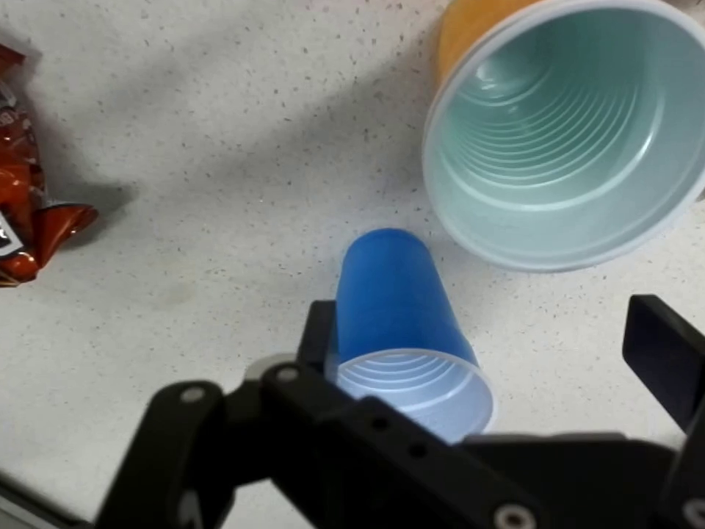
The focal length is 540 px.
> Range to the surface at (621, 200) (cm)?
I'd estimate 19.3 centimetres.
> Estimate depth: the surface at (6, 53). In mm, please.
The depth is 251 millimetres.
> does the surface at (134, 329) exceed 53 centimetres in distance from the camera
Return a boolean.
False
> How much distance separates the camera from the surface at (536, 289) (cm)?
Its depth is about 34.9 centimetres.
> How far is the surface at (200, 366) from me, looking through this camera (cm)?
Estimated at 40.3 centimetres.
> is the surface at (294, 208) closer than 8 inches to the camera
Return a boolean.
False
